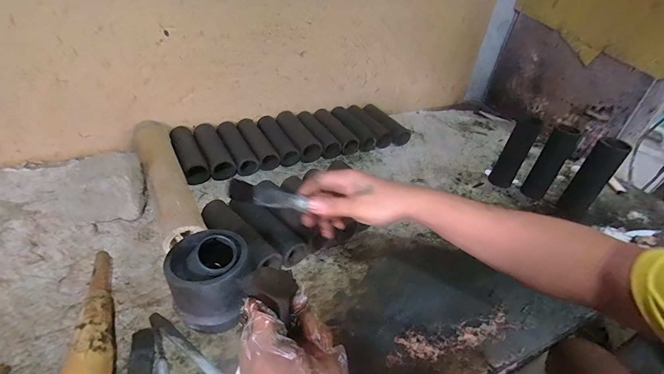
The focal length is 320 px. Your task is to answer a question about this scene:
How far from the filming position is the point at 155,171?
611 millimetres

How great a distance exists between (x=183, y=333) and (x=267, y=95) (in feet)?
1.995

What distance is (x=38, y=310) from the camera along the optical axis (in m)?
0.446

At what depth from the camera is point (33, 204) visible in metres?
0.606

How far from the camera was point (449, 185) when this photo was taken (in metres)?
0.792

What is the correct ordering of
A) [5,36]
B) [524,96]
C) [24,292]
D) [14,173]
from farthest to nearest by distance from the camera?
[524,96] > [14,173] > [5,36] > [24,292]

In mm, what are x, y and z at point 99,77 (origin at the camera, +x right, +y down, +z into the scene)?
(-489, -229, 669)

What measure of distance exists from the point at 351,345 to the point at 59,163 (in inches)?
29.08

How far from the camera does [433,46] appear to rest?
102.8 cm

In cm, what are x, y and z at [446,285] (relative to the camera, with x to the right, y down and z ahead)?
(19.4, 16.8, 54.1)

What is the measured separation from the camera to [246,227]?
57.4cm

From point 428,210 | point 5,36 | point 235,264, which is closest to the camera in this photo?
point 428,210

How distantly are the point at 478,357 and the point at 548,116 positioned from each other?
88.9 cm

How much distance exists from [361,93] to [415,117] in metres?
0.211

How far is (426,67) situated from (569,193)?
0.570 metres

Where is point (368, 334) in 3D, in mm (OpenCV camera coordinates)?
(52, 214, 461)

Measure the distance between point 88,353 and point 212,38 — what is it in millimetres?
630

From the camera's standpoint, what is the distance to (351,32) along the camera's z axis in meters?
0.835

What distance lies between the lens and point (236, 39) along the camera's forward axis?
0.733m

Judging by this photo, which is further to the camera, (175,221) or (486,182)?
(486,182)

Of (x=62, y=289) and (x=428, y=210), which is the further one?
(x=62, y=289)

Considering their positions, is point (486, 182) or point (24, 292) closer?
point (24, 292)

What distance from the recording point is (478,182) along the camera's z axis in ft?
2.648
